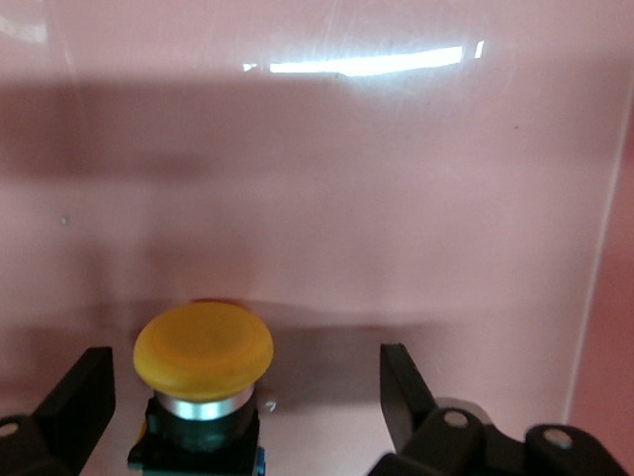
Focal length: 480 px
Give me the depth of the pink plastic rectangular bin at (366, 113). [cm] No need to be exact.
About 14 cm from the camera.
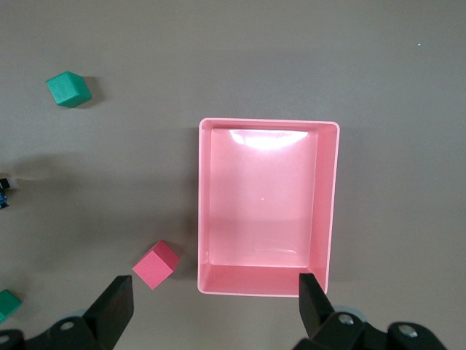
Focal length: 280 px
Give me the depth of the pink plastic rectangular bin at (267, 170). [cm] No need to be exact.
About 58 cm from the camera.
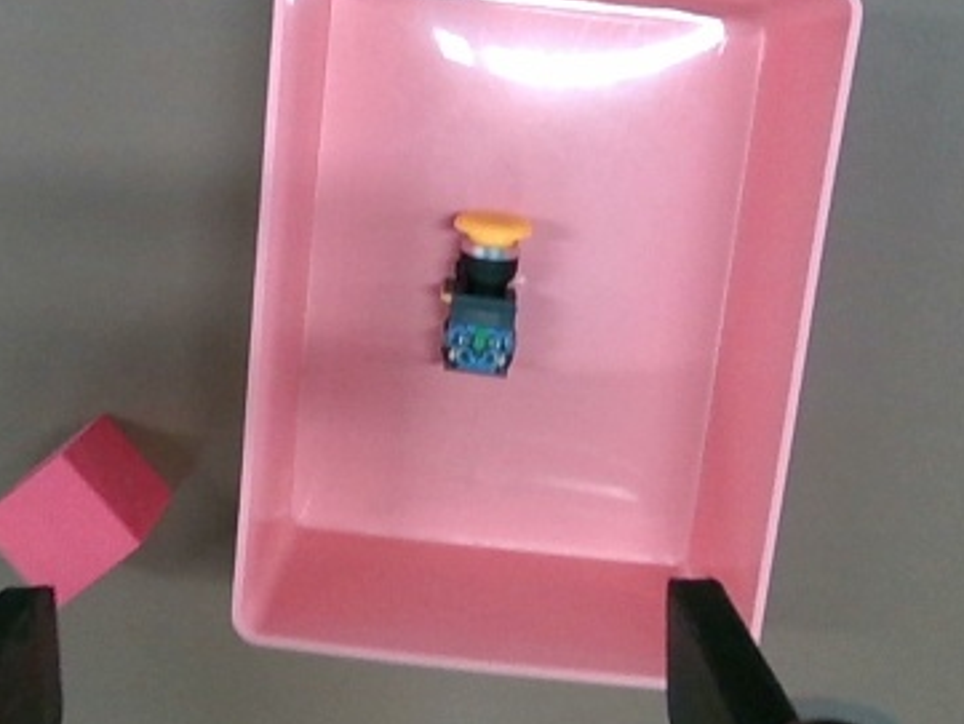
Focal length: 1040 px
Give me the depth of the pink plastic rectangular bin at (439, 514). [cm] No need to be exact.
About 56 cm from the camera.
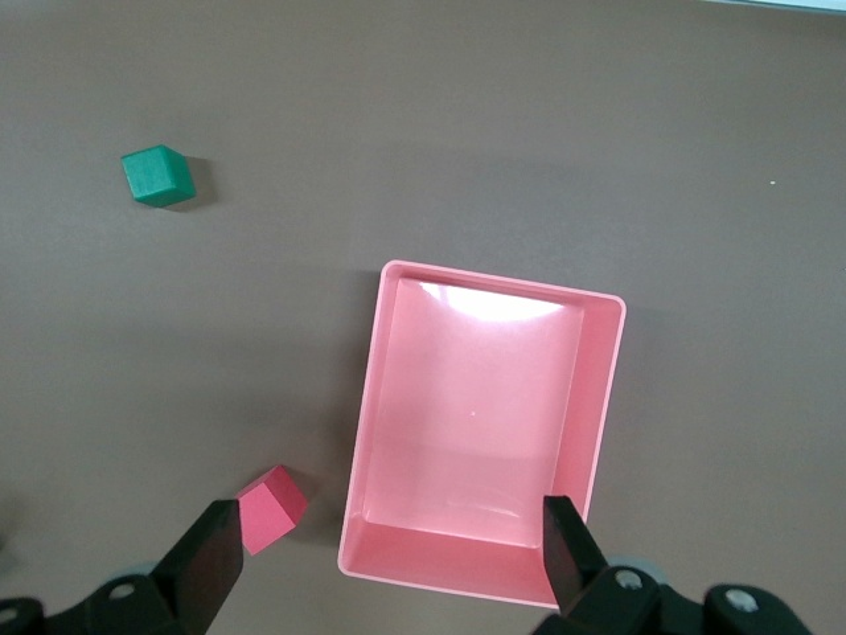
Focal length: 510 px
Give me the depth of the pink plastic rectangular bin at (492, 369). [cm] No need to be exact.
About 59 cm from the camera.
